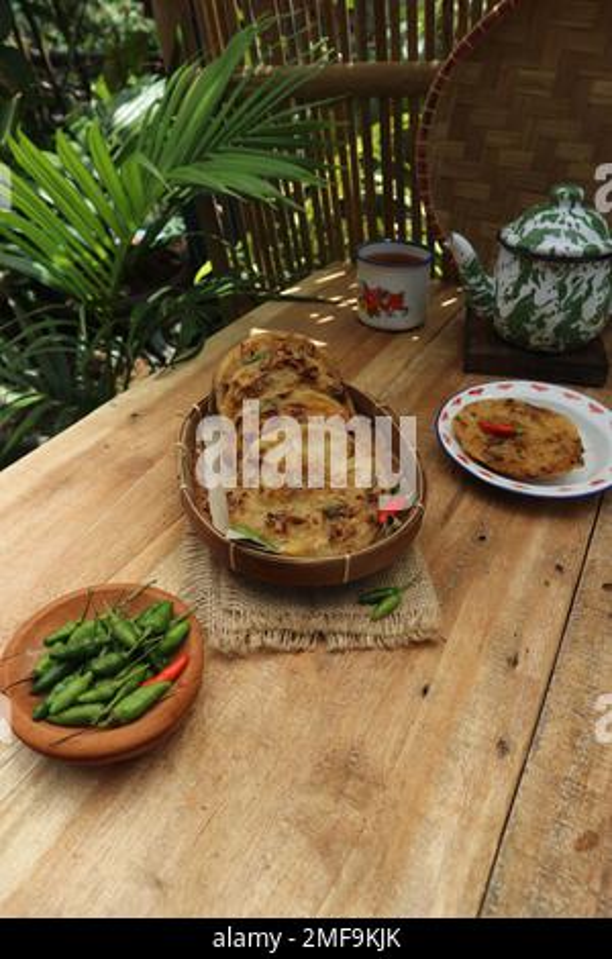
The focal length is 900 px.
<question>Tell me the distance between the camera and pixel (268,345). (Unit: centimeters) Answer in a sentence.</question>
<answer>It's 77.7 centimeters away.</answer>
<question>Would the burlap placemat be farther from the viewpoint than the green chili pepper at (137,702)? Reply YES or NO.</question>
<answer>YES</answer>
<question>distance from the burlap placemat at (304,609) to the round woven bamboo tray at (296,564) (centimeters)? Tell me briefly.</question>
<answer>~5.4 centimeters</answer>
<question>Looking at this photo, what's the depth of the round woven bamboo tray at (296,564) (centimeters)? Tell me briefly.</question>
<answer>61.2 centimeters, roughly.</answer>
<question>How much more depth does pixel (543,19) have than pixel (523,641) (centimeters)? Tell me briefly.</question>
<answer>About 32.4 centimeters.</answer>
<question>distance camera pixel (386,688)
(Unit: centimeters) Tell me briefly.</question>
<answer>Roughly 61.3 centimeters.</answer>
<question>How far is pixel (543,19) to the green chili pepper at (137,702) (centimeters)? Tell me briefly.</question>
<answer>Just about 83.5 centimeters.</answer>
